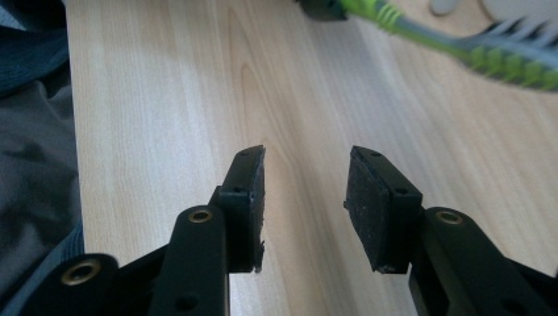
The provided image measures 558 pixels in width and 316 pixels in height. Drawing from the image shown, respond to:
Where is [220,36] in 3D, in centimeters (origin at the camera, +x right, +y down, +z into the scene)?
(-4.4, -9.2, 21.6)

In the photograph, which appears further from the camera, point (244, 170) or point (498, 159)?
point (498, 159)

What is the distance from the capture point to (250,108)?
0.200 metres

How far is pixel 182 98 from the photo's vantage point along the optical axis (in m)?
0.203

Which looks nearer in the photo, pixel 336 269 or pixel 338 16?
pixel 338 16

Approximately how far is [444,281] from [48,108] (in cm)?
29.4

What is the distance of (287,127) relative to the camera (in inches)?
7.73

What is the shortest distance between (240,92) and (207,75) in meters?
0.028

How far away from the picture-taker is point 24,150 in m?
0.223

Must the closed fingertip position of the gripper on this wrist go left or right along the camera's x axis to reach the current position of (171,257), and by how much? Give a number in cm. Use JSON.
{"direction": "left", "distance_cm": 3.0}

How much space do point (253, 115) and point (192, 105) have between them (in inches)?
1.72

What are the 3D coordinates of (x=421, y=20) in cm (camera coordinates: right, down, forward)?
(10.9, -10.4, 21.6)

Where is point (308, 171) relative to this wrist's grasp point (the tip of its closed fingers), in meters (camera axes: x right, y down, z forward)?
(0.011, 0.003, 0.076)

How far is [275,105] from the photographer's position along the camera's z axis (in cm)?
20.0

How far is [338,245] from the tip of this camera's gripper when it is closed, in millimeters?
85

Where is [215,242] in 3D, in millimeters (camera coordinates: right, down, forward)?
(-14, 18, 61)

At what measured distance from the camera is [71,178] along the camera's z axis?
24.3 centimetres

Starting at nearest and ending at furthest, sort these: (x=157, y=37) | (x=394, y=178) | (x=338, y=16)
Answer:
(x=394, y=178)
(x=338, y=16)
(x=157, y=37)

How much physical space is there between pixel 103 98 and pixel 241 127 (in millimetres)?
103

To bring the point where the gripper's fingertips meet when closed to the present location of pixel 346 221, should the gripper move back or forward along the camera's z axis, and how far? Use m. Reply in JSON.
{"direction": "forward", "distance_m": 0.068}

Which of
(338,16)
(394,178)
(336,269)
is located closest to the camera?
(394,178)

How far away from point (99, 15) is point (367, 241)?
256 millimetres

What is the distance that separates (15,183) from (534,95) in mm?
381

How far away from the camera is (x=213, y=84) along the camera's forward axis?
0.205 m

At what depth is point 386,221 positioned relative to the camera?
0.074m

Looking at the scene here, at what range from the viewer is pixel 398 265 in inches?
3.05

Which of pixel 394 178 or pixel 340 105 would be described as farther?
pixel 340 105
